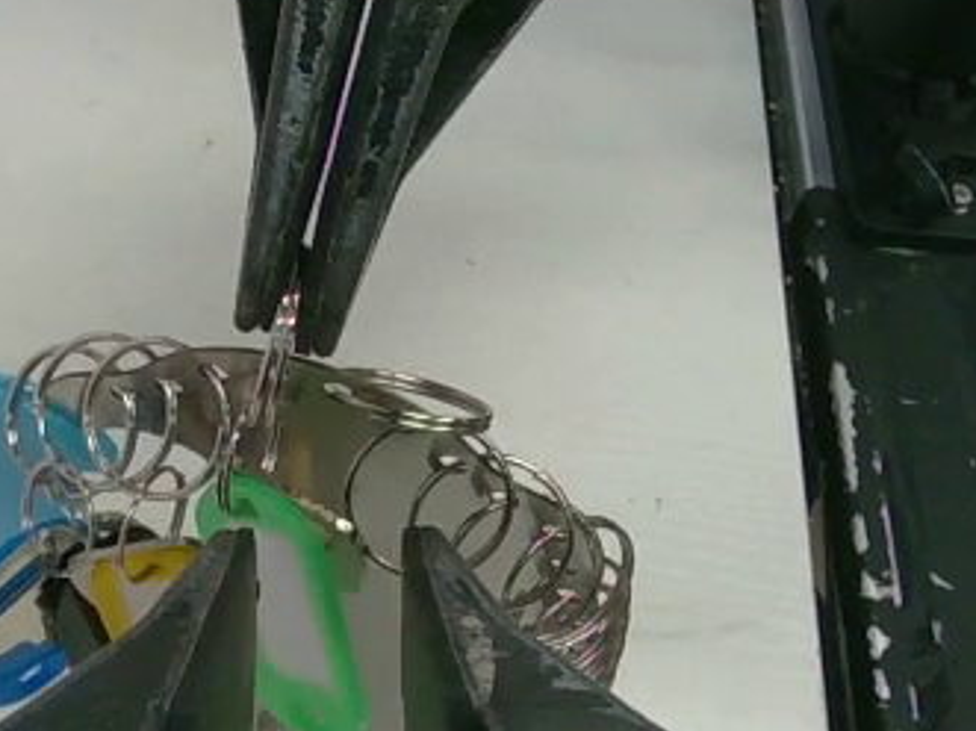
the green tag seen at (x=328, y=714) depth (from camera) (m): 0.175
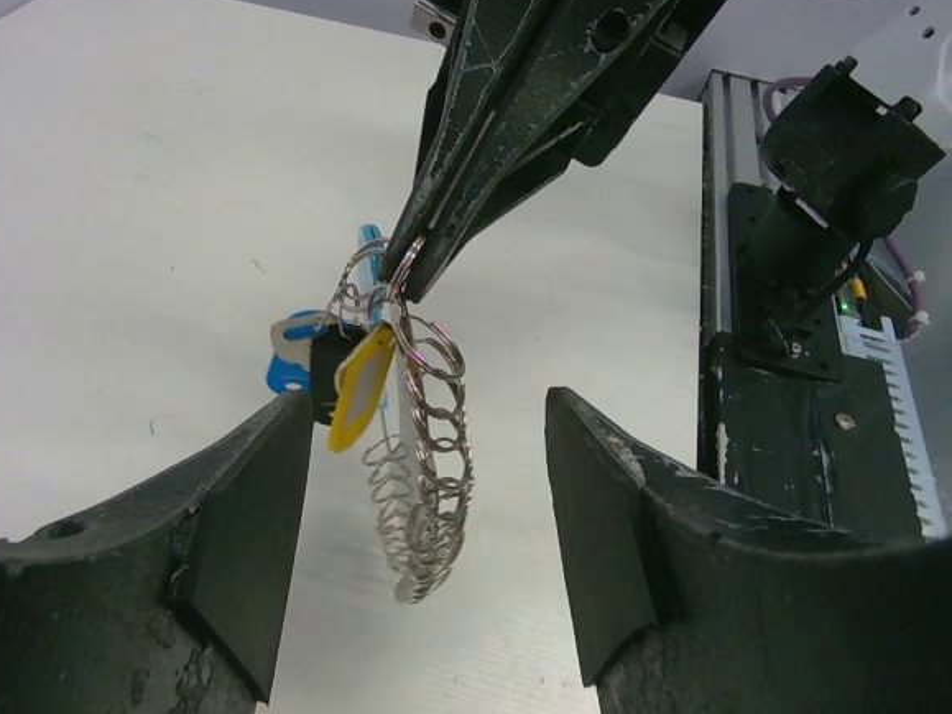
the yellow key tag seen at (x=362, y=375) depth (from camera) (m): 0.180
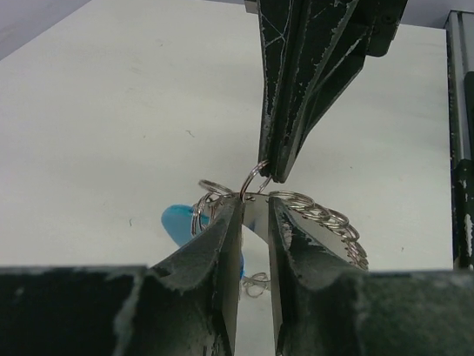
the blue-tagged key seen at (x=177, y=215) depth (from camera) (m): 0.188
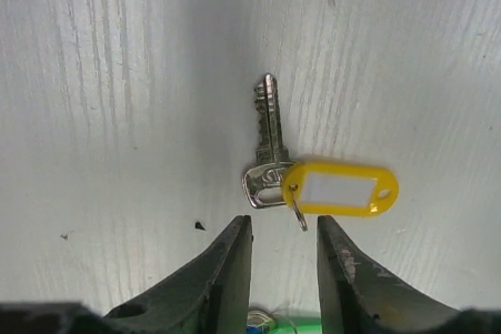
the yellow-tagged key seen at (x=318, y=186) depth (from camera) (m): 0.170
